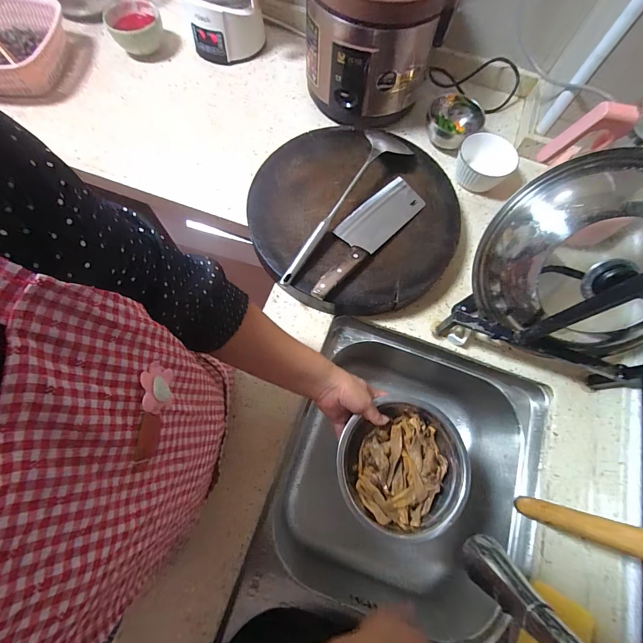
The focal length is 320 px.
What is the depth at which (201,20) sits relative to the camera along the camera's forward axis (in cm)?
66.8

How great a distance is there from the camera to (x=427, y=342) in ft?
1.879

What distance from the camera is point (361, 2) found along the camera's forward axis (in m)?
0.504

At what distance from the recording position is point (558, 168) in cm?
44.0

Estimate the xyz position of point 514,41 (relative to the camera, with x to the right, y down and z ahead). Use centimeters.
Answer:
(44.7, -64.9, 74.9)

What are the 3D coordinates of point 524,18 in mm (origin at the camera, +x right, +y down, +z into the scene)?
(443, -659, 702)

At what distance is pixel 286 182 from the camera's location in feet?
1.952

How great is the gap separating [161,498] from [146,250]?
20.1cm

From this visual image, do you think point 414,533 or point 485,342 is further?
point 485,342

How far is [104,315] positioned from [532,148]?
0.856 metres

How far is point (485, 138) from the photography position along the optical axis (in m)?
0.652

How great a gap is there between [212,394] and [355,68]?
62.3 centimetres

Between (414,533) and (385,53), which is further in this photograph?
(385,53)

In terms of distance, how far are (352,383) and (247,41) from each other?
0.777m

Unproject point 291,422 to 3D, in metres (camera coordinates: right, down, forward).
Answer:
(-0.047, 0.159, 0.506)

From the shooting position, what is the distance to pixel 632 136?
1.590 ft

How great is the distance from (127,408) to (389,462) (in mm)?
375

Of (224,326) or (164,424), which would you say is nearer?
(164,424)

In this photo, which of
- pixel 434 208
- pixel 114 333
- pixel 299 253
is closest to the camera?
pixel 114 333

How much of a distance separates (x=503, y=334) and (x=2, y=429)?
1.815ft

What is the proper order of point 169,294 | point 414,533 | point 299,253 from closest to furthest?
point 169,294, point 414,533, point 299,253

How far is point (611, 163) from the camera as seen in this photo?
1.389 feet

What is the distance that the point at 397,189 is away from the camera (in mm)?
608
